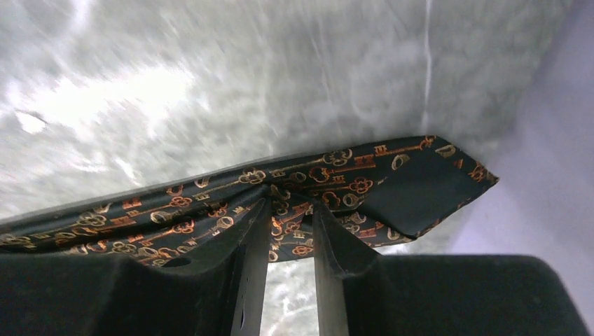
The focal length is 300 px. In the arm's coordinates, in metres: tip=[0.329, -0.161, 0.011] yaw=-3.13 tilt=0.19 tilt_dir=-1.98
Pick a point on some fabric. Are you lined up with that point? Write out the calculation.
Fabric: pixel (392, 185)
Spot straight below the gripper: (290, 204)
Error right in the image ≈ 0.050 m
Error up in the image ≈ 0.008 m
Image right, in the arm's axes = (cos(yaw), sin(yaw)) = (cos(-3.13), sin(-3.13)) = (-1.000, -0.012)
Image up, in the arm's axes = (-sin(yaw), cos(yaw)) = (0.012, -1.000)
Move = error right * image right + error up * image up = 0.050 * (-1.000, -0.012) + 0.008 * (0.012, -1.000) = (-0.050, -0.009) m
Goal = tip + move = (0.329, -0.161) + (-0.050, -0.009) = (0.279, -0.170) m
Distance to move = sqrt((-0.050)^2 + (-0.009)^2) = 0.051 m
Lined up (within 0.02 m)? 0.051 >= 0.02, so no
